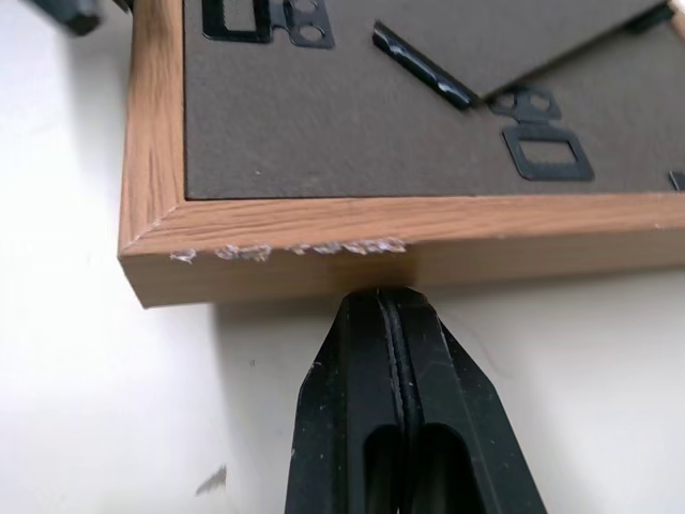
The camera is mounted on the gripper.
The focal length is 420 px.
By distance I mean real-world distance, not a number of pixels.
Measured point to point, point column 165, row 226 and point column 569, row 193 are 9 centimetres apart.
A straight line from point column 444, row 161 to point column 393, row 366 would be 5 centimetres long.
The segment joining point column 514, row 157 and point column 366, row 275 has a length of 5 centimetres.
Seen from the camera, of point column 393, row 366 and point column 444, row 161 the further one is point column 444, row 161.
